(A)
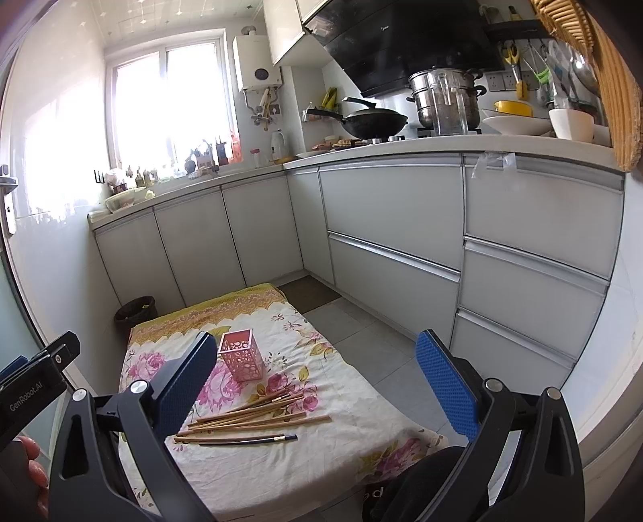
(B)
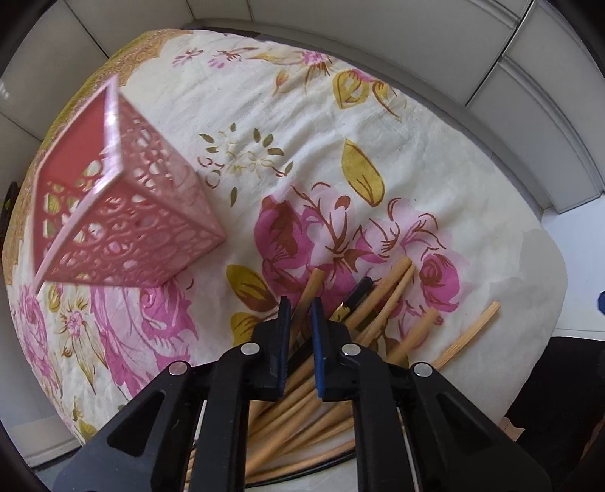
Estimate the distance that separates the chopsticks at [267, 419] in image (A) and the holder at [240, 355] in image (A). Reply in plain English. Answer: Estimated: 0.154m.
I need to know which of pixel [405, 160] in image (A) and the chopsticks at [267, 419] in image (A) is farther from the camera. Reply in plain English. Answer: Pixel [405, 160] in image (A) is farther.
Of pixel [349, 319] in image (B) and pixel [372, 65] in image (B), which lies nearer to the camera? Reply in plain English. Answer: The nearer one is pixel [349, 319] in image (B).
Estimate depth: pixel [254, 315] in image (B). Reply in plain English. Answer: Approximately 0.140m.
